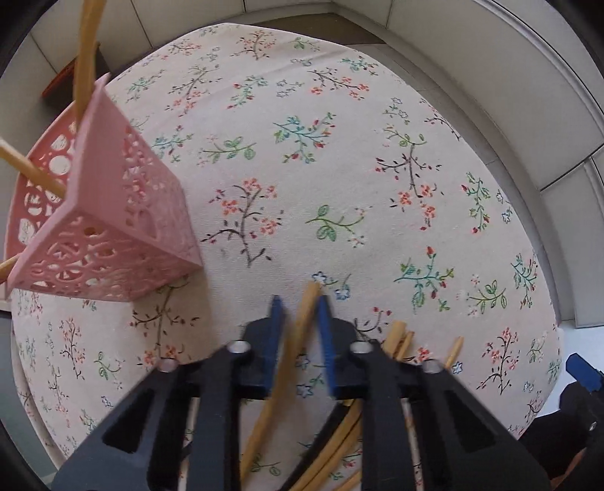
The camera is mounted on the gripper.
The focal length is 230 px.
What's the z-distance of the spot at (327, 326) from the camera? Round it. 0.10m
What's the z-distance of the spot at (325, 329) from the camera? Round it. 0.10m
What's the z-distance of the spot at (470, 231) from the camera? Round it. 0.14m
